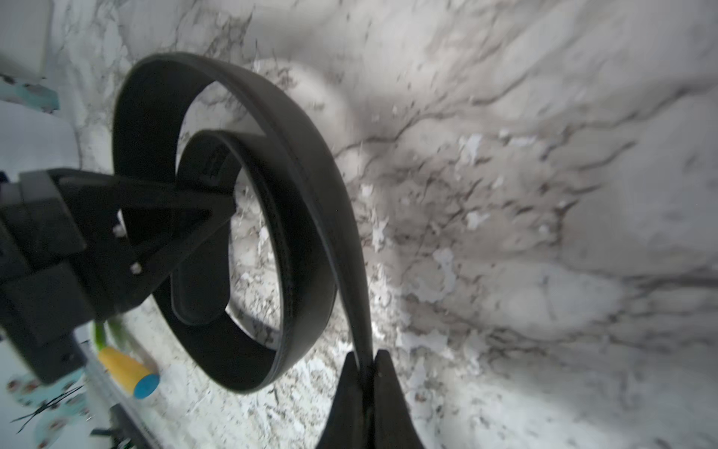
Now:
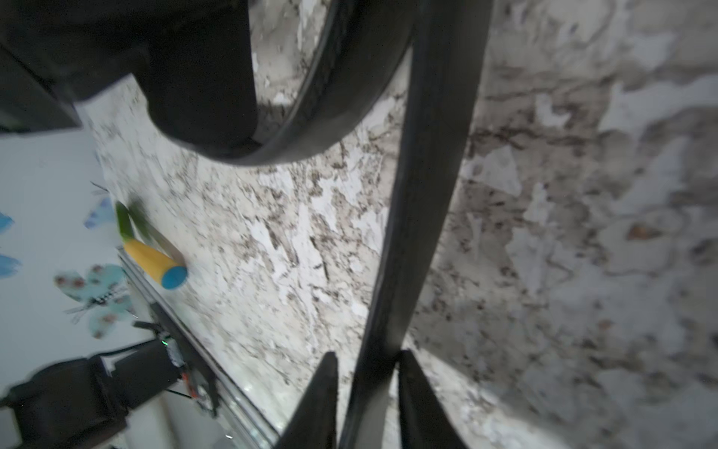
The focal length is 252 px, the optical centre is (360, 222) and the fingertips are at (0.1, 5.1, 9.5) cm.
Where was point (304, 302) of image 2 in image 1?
[261, 417]
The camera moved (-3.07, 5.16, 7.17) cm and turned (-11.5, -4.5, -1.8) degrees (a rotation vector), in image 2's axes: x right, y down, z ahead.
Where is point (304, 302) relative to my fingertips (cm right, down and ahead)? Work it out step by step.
In image 1: (261, 417)
Lens distortion: small, but non-square pixels can throw off triangulation
Depth by eye: about 15.1 cm
Right of the camera: about -3.4 cm
Down from the camera: about 4.4 cm
From the fingertips = (right, down, depth) - fingertips = (-3.4, 4.4, 15.1) - (0.1, 5.1, 9.5) = (-3.5, -0.7, 5.6) cm
Between the fingers? no
